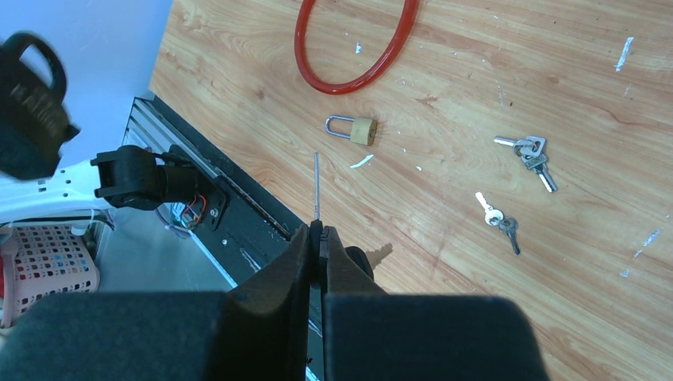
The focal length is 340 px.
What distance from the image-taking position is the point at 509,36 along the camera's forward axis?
31.2 centimetres

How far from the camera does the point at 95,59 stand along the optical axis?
666 mm

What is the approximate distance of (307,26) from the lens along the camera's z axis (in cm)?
46.0

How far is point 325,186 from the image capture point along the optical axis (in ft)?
1.426

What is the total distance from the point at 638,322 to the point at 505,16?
0.277 m

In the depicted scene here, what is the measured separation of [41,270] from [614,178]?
1.006m

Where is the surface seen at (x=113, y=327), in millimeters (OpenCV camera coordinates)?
(-21, 13, 32)

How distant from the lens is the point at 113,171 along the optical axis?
1.551 feet

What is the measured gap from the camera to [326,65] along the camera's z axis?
1.438 feet

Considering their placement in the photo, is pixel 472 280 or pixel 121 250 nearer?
pixel 472 280

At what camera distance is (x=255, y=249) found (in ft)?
1.665

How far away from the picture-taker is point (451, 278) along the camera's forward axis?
339 mm

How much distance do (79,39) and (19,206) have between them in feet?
1.211

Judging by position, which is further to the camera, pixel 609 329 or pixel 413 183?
pixel 413 183

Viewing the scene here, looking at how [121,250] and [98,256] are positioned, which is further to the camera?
[98,256]

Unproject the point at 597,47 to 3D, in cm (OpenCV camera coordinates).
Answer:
(21.4, -11.4, 27.4)

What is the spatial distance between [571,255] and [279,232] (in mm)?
342

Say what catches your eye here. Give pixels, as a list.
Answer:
- key (317, 186)
